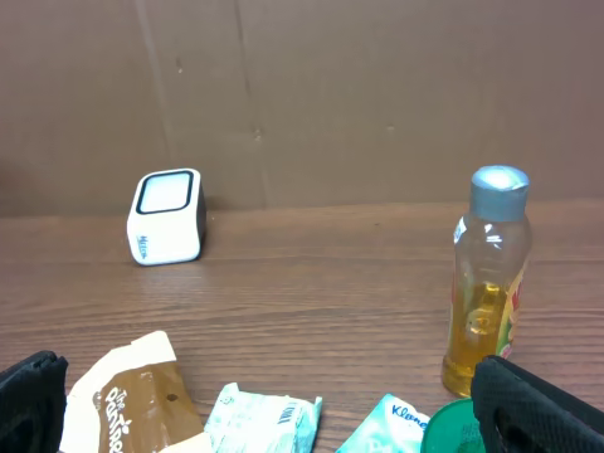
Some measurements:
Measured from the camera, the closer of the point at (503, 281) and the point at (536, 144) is the point at (503, 281).
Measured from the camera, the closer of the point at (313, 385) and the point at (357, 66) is the point at (313, 385).
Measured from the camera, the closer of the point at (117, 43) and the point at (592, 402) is the point at (592, 402).
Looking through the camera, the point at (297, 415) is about 27 cm away.
